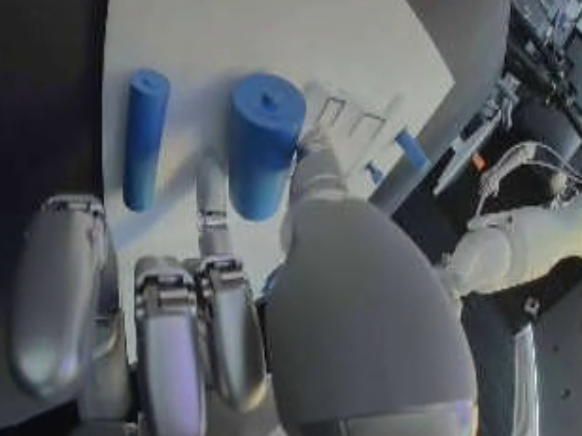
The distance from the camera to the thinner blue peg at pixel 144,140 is 8.2 centimeters.
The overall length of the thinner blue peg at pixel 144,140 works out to 4.7 centimeters.
